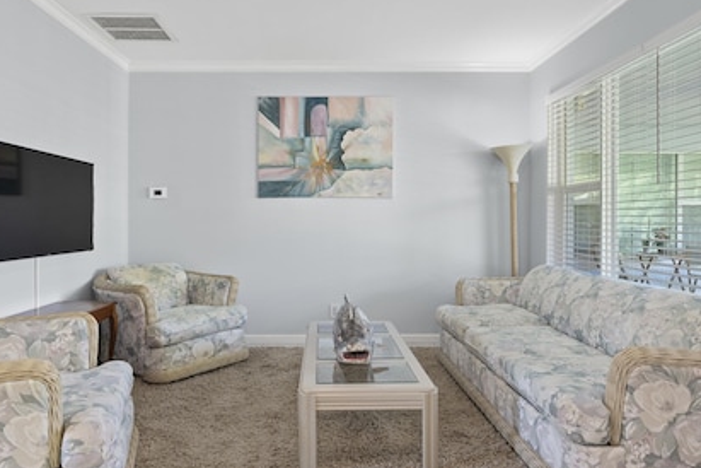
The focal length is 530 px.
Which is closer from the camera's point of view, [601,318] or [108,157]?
[601,318]

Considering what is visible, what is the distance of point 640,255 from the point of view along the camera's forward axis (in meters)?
3.30

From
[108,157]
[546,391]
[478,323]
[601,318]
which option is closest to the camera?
[546,391]

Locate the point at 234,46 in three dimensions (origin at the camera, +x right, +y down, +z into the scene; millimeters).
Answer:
(-940, -1507, 4215)

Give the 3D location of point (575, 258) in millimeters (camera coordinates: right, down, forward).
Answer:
(1728, 189, 4131)

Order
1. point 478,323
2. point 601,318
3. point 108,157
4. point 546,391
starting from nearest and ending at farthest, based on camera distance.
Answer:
point 546,391 → point 601,318 → point 478,323 → point 108,157

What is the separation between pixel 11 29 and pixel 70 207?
45.4 inches

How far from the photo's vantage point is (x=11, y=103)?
3.02 m

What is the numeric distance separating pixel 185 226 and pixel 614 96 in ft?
11.6

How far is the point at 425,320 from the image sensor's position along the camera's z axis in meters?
4.80

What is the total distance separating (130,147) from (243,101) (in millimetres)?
1086

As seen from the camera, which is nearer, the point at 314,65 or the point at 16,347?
the point at 16,347

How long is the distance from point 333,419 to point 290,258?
1978 millimetres

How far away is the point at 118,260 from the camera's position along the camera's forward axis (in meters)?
4.52

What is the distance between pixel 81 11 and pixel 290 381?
2926 millimetres

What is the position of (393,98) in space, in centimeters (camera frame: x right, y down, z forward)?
(37, -121, 472)

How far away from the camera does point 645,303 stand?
2.76m

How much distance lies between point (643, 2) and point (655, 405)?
2.36 meters

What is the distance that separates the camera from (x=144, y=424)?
2960 mm

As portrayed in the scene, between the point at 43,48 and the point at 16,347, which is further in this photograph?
the point at 43,48

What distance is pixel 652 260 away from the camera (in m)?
3.19

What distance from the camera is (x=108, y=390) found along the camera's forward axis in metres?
2.23

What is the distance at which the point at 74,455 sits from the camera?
1.79 m
